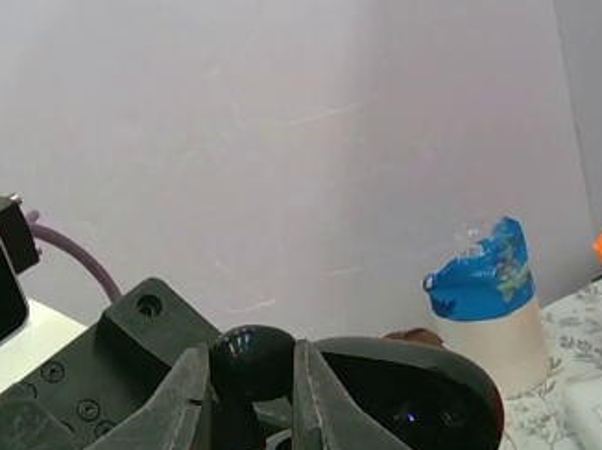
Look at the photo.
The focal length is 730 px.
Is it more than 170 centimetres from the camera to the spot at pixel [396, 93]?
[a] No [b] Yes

[a]

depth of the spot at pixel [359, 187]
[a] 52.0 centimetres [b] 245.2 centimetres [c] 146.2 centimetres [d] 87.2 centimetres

[d]

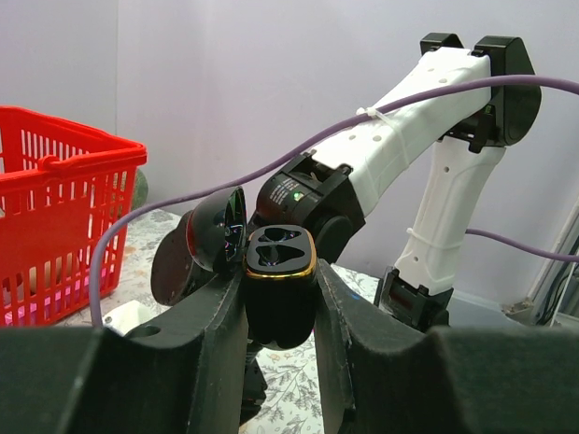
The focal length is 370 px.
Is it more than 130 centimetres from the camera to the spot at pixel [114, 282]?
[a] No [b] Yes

[a]

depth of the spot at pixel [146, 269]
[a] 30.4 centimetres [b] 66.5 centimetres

[b]

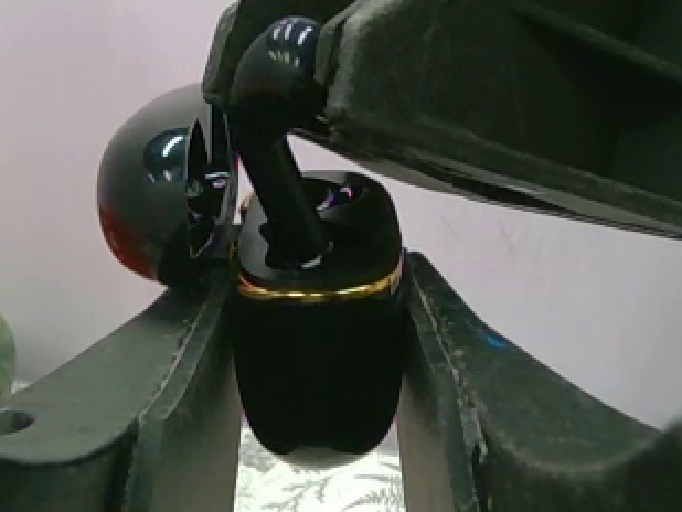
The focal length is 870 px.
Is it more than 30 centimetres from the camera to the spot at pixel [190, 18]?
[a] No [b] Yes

[b]

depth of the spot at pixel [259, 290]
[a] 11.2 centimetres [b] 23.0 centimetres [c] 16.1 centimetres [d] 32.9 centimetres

[a]

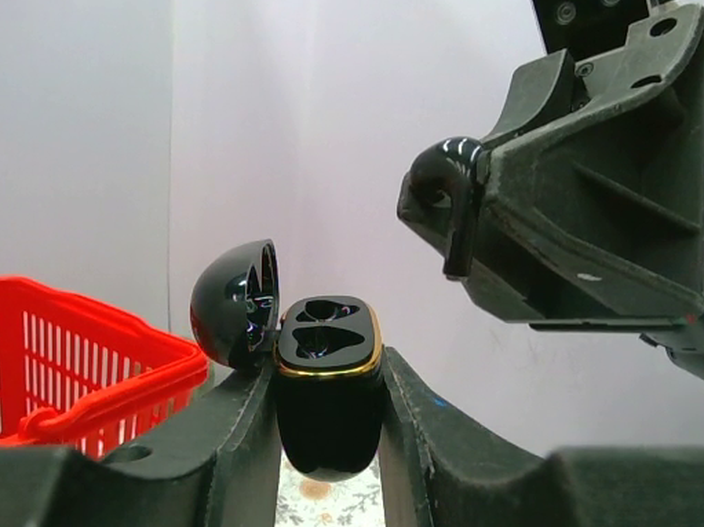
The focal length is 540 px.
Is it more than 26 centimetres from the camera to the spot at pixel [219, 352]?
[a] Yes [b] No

[b]

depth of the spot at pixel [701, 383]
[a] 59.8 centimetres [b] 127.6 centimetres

[a]

